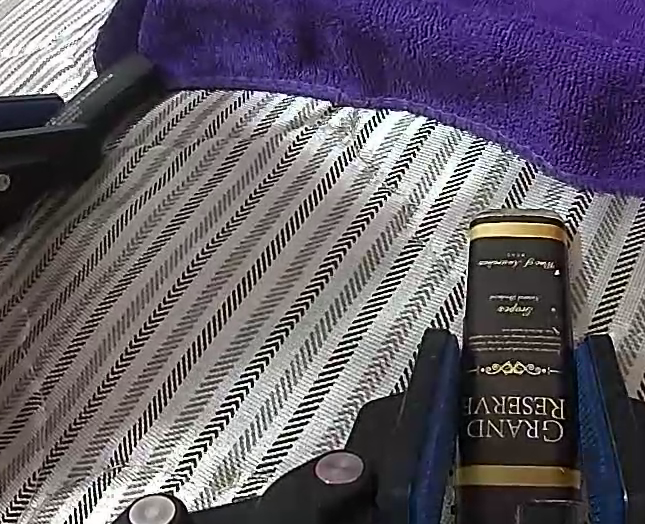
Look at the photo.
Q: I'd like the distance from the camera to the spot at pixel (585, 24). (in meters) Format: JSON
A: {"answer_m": 0.171}
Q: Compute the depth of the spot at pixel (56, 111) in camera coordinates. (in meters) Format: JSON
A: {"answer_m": 0.199}
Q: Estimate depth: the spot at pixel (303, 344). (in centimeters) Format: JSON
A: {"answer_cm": 13.8}
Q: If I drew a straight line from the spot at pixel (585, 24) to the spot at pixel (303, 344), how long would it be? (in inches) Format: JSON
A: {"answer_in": 5.2}
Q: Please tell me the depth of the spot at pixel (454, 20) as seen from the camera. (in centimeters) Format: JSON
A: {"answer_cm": 13.4}
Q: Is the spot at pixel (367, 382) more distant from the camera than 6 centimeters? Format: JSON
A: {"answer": true}
